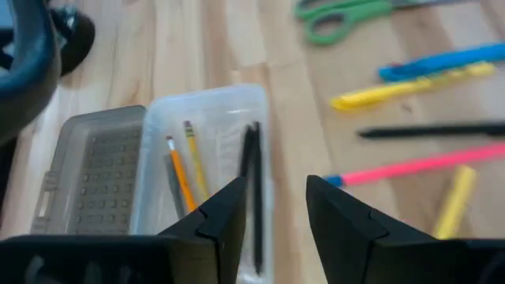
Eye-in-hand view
Query: If a robot used the orange pencil @ (176, 158)'s position as its estimate of where the yellow pencil @ (453, 209) is, which way would that estimate be off in the image, right or left?
Result: Left.
Query: Would shifting the gripper slightly leftward, as seen by the camera, bring it nearer to the yellow pencil @ (453, 209)?
Result: No.
